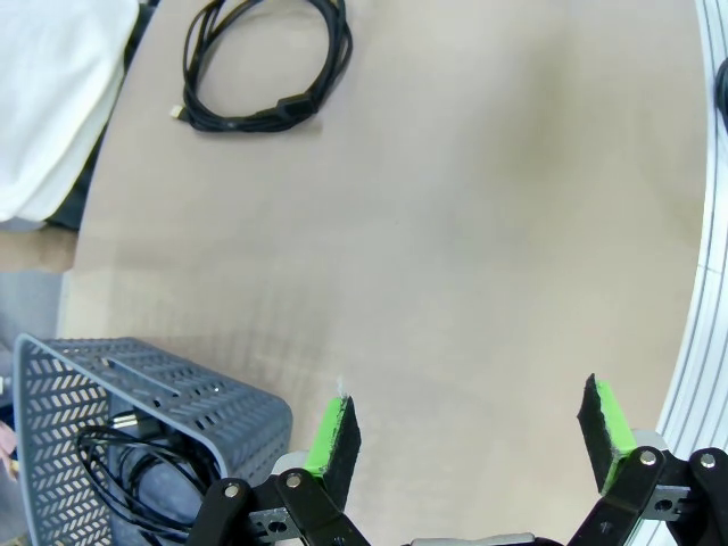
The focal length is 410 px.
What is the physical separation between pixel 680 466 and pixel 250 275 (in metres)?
0.322

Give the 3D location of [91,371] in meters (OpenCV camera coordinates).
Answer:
(-0.185, 0.062, 0.232)

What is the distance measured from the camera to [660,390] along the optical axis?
0.268 metres

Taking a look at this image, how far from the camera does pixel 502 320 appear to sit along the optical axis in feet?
0.977

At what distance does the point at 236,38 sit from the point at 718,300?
0.513m

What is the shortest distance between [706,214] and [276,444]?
404 mm

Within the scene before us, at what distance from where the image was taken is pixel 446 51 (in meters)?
0.310

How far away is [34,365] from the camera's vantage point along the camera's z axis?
264 mm

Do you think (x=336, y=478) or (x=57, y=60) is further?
(x=57, y=60)

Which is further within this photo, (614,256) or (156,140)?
(156,140)

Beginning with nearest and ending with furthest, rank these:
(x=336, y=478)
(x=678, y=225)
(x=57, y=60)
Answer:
1. (x=336, y=478)
2. (x=678, y=225)
3. (x=57, y=60)

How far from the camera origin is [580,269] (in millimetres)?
286

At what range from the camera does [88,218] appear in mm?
385

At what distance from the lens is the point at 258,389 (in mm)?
333

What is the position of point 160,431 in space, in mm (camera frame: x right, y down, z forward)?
(-178, 133, 314)

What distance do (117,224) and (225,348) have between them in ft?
0.598

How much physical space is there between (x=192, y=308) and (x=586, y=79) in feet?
1.316

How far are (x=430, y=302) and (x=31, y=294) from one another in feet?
7.018

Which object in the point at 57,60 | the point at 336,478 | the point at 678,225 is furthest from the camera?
the point at 57,60

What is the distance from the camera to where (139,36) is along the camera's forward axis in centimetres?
38.3

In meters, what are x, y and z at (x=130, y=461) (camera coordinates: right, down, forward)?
(-0.247, 0.191, 0.356)

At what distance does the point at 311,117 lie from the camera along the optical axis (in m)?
0.333
